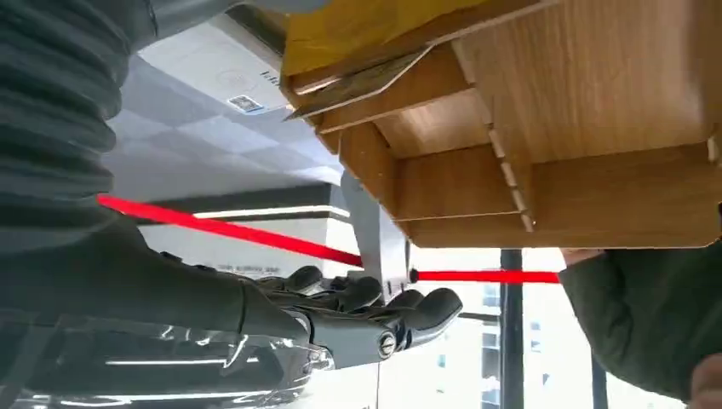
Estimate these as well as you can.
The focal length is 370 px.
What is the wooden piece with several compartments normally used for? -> It is normally used for storing small items and keeping them organized.
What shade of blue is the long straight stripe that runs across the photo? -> It's red, not blue.
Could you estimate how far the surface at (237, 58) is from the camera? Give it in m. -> about 0.258 metres
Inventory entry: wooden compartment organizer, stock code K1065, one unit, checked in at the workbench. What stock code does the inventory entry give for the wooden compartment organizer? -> K1065
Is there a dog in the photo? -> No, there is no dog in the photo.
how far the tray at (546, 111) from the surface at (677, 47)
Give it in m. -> about 0.066 metres
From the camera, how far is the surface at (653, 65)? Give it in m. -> about 0.187 metres
